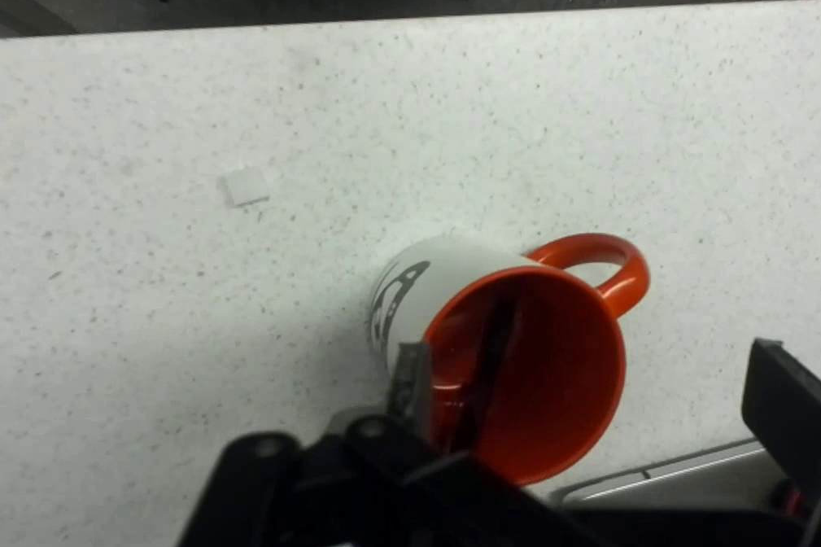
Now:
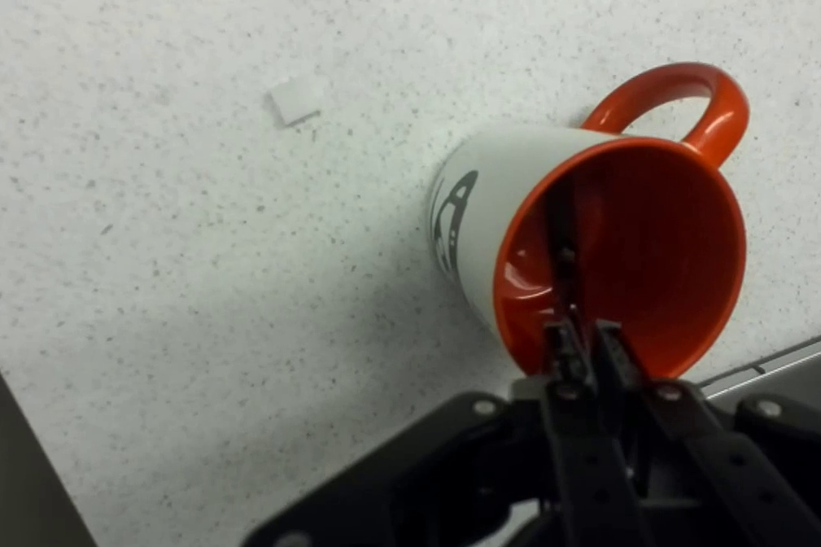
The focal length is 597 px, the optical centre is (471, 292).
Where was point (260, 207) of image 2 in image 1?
[201, 272]
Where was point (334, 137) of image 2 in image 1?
[278, 221]
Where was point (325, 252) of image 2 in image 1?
[254, 319]
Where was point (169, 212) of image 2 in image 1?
[115, 268]
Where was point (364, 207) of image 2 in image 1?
[297, 284]
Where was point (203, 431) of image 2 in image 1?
[112, 469]
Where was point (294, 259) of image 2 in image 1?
[224, 322]
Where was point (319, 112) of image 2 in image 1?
[267, 198]
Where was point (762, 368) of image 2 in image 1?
[648, 473]
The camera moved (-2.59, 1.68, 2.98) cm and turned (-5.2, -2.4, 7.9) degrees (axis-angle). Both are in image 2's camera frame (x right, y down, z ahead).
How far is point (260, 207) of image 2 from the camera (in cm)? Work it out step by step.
In image 1: (201, 272)
Lens distortion: small
Without the rotation = (201, 272) rotated by (5.2, 2.4, -7.9) degrees = (226, 254)
Disparity in y = 254 - 207 = 47 px
Pixels from centre = 254 - 292 = -38 px
Depth = (focal length * move down - pixels from centre * move ahead) / disparity = (597 * 1.68 - (-38) * 2.98) / 47 = (1002.96 - (-113.24)) / 47 = 1116.2 / 47 = 23.7 cm
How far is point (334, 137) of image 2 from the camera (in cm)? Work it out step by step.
In image 1: (278, 221)
Lens distortion: small
Without the rotation = (278, 221) rotated by (5.2, 2.4, -7.9) degrees = (291, 192)
Disparity in y = 192 - 137 = 55 px
Pixels from centre = 192 - 292 = -100 px
Depth = (focal length * move down - pixels from centre * move ahead) / disparity = (597 * 1.68 - (-100) * 2.98) / 55 = (1002.96 - (-298)) / 55 = 1300.96 / 55 = 23.7 cm
